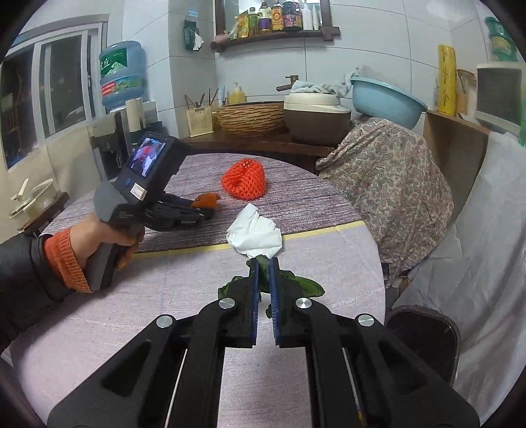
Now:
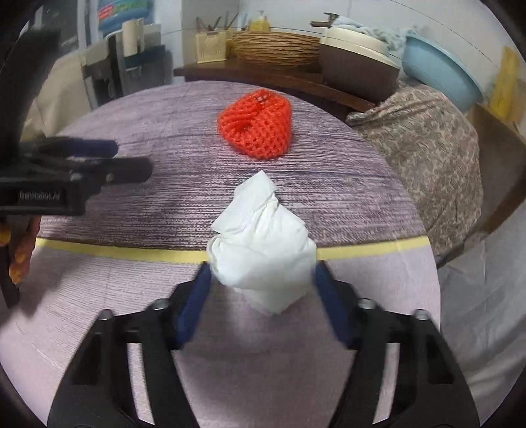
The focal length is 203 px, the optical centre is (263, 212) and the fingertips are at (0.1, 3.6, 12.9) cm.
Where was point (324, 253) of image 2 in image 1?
[287, 236]
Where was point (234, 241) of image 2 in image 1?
[239, 232]
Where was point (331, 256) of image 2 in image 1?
[292, 237]
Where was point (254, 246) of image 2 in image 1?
[249, 232]
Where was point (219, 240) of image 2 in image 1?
[231, 233]
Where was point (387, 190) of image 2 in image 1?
[330, 202]
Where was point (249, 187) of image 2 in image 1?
[243, 211]
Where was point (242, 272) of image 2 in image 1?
[245, 243]
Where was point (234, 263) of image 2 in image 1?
[241, 240]
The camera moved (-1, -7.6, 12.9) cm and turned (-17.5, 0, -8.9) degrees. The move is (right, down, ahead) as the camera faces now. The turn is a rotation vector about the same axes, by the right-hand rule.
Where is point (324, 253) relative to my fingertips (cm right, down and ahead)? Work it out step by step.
In image 1: (287, 236)
Lens distortion: small
Without the rotation = (287, 236) rotated by (17.5, 0, 8.9) degrees = (288, 177)
Shift in y = 177 - 253 = -76 px
Pixels from centre = 177 - 212 = -35 px
Depth = (focal length * move down - pixels from centre * move ahead) / shift = (203 * (-7.6) - (-35) * 12.9) / (-76) = (-1542.8 - (-451.5)) / (-76) = -1091.3 / (-76) = 14.4 cm
Right of the camera ≈ 4.5 cm
Down from the camera ≈ 3.0 cm
From the fingertips = (right, down, depth) - fingertips = (4.5, 3.0, 14.4) - (0.1, 3.6, 12.9) = (4.4, -0.6, 1.5) cm
Would closing now pinch that exact spot? maybe
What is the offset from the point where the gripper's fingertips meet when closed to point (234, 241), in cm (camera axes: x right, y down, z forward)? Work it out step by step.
In image 1: (239, 232)
Lens distortion: small
Without the rotation = (239, 232) rotated by (17.5, 0, 8.9) degrees = (241, 165)
Shift in y = 165 - 241 = -76 px
Pixels from centre = 165 - 212 = -47 px
Depth = (focal length * move down - pixels from centre * move ahead) / shift = (203 * (-7.6) - (-47) * 12.9) / (-76) = (-1542.8 - (-606.3)) / (-76) = -936.5 / (-76) = 12.3 cm
Right of the camera = (x - centre x) * depth / focal length = (234 - 263) * 12.3 / 203 = -1.8 cm
Down from the camera = (y - centre y) * depth / focal length = (241 - 212) * 12.3 / 203 = 1.8 cm
From the fingertips = (right, down, depth) - fingertips = (-1.8, 1.8, 12.3) - (0.1, 3.6, 12.9) = (-1.9, -1.8, -0.6) cm
Would closing now pinch that exact spot? no
